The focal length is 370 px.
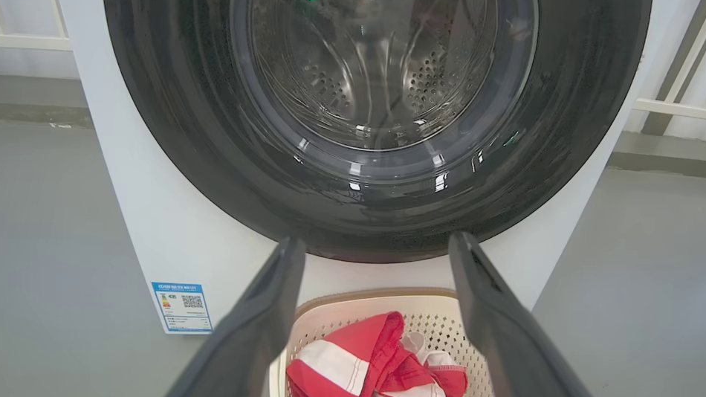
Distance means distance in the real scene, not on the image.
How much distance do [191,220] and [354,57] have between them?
0.872ft

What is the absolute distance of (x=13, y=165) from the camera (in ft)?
2.811

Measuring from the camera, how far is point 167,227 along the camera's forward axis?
0.450m

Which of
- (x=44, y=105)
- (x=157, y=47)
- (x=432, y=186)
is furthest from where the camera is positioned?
(x=44, y=105)

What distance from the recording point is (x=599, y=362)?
568 millimetres

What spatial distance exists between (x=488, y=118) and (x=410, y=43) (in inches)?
4.70

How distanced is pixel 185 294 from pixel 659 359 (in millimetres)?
769

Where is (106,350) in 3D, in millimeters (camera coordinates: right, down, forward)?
(-347, 215, 546)

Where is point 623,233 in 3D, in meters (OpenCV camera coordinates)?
(0.703, 0.093, 0.883)

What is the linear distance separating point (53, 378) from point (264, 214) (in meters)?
0.382

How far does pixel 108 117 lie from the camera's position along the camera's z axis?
36.9 cm

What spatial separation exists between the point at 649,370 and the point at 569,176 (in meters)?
0.440

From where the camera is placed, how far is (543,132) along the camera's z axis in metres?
0.360

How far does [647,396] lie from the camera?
0.520 metres

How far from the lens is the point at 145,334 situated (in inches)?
22.42

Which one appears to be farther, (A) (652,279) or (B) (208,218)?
(A) (652,279)

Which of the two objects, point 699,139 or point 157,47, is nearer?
point 157,47

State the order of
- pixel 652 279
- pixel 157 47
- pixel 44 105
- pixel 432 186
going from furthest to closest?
1. pixel 44 105
2. pixel 652 279
3. pixel 432 186
4. pixel 157 47

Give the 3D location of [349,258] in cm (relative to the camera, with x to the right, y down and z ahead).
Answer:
(-0.3, 7.4, 45.4)

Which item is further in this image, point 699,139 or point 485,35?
point 699,139

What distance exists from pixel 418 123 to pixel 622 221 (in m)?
0.859

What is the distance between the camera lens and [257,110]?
0.381m

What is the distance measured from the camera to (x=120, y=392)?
499 millimetres
